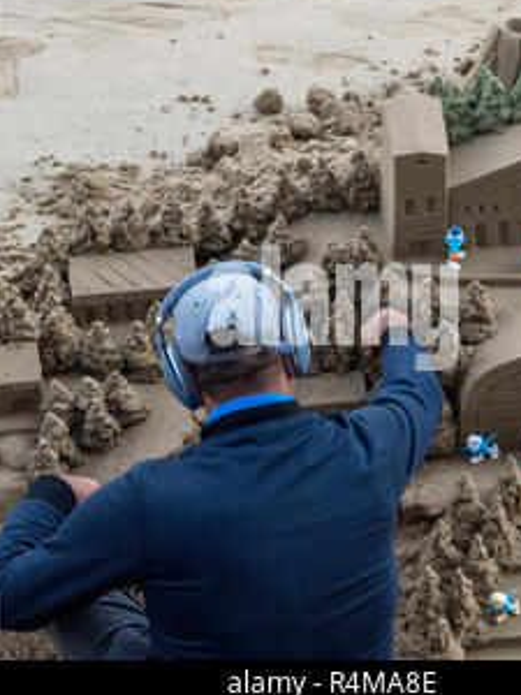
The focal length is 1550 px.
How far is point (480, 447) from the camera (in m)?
10.656
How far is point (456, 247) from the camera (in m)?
11.332
